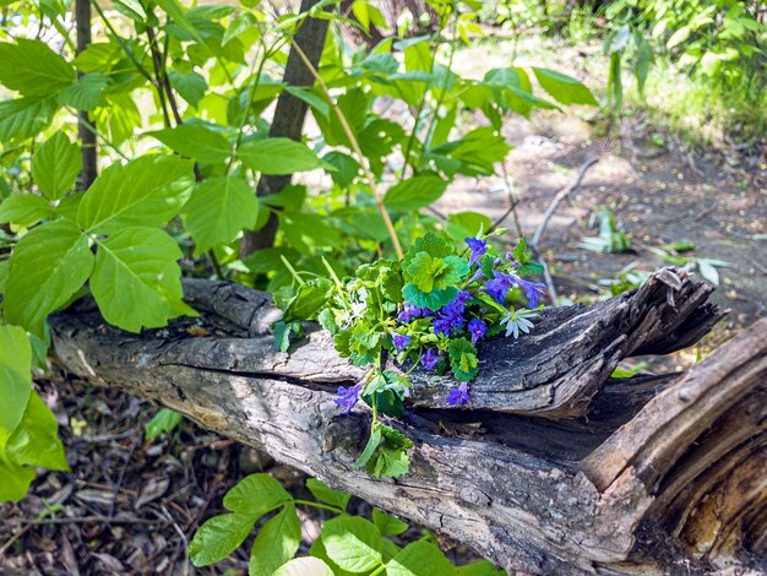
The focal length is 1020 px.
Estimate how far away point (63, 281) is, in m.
0.646
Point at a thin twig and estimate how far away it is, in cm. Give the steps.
Location: (354, 148)
Opposite edges: (290, 41), (403, 254)
Size in pixels = √((403 - 290)² + (254 - 41)²) = 241 px
Physical size ≈ 18.6 cm
Distance = focal length × physical size / size in pixels = 1020 × 18.6 / 241 = 78.7 cm
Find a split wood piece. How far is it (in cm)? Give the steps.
Location: (504, 362)
Opposite edges: (166, 357), (719, 318)
Size in pixels = √((719 - 166)² + (357 - 318)²) = 554 px
Physical size ≈ 31.5 cm
Distance = focal length × physical size / size in pixels = 1020 × 31.5 / 554 = 58.0 cm
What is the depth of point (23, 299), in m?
0.644
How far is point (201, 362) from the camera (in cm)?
72.7
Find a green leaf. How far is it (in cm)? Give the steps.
Location: (45, 272)
Opposite edges: (16, 324), (74, 223)
Size in pixels = √((74 - 16)² + (324 - 223)²) = 116 px
Physical size ≈ 7.3 cm
Distance = focal length × physical size / size in pixels = 1020 × 7.3 / 116 = 64.2 cm
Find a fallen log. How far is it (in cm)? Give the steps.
Location: (502, 446)
Opposite edges: (56, 358), (762, 466)
Size in pixels = √((762 - 56)² + (466 - 358)²) = 714 px
Physical size ≈ 40.0 cm
Distance = focal length × physical size / size in pixels = 1020 × 40.0 / 714 = 57.1 cm
